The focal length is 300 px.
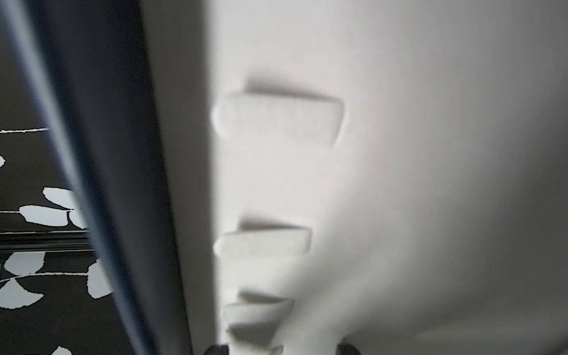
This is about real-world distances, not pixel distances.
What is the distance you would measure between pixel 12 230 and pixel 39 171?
219mm

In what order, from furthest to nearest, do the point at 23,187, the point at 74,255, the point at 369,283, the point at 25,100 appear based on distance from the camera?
1. the point at 74,255
2. the point at 23,187
3. the point at 25,100
4. the point at 369,283

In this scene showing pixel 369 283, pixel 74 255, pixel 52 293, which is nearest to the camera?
pixel 369 283

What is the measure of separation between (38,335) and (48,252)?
168 mm

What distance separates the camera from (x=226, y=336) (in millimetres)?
89

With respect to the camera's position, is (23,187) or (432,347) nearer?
(432,347)

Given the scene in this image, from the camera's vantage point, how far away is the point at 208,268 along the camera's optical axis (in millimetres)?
72

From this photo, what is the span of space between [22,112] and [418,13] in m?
0.593

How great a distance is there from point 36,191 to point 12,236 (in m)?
0.175

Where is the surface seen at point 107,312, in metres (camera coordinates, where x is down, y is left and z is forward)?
(0.262, 0.366, 0.606)

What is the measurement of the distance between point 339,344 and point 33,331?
0.728 m

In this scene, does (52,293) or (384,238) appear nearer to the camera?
(384,238)

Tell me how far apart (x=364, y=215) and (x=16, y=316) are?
31.09 inches

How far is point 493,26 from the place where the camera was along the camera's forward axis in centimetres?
4.2

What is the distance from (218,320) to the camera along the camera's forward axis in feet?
0.279

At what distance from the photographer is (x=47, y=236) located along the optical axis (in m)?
0.660

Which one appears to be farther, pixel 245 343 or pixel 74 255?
pixel 74 255

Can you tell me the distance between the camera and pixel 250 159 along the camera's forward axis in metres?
0.054

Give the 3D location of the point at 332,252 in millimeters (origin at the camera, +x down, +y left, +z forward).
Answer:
(16, -11, 68)

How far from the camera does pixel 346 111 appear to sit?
1.91 inches

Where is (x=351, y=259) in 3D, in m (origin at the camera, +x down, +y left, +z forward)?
(0.018, -0.016, 0.069)

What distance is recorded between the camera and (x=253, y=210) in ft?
0.201

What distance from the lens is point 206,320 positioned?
0.282 ft
